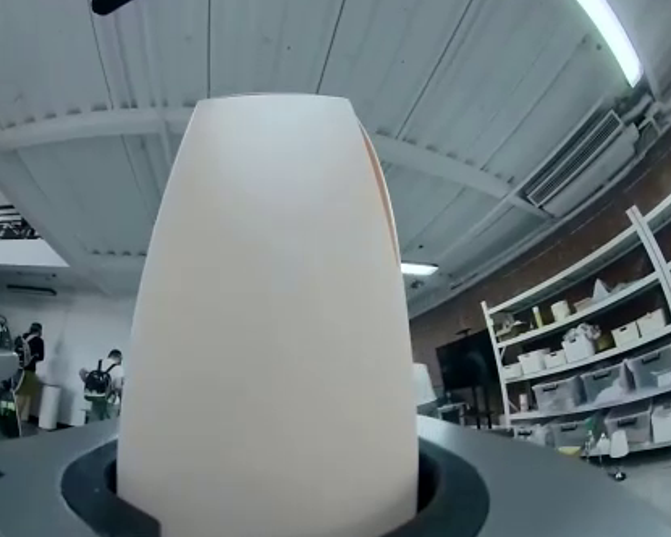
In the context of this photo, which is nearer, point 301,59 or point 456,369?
point 301,59

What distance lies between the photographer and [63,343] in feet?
7.770

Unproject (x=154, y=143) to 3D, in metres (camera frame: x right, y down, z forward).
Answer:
(-1.353, -1.033, 1.457)

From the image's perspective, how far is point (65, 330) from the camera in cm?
247.1

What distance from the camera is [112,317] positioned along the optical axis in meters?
3.038

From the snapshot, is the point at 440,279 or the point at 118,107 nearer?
the point at 118,107

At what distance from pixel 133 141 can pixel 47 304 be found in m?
4.100

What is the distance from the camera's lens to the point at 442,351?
4.020 meters

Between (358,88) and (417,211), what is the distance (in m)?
1.608

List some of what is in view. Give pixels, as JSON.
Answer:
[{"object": "panel", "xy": [269, 350]}]

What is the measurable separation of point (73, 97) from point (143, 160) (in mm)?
769

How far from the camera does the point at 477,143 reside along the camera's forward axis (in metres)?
2.046

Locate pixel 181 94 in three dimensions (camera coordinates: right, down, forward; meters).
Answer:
(-0.957, -1.218, 1.242)

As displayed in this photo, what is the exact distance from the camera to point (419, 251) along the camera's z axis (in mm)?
3627

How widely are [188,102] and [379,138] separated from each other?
4.702 ft

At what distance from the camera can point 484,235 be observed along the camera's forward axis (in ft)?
10.860

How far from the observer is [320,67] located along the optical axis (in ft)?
4.438

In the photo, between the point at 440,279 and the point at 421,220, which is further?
the point at 440,279
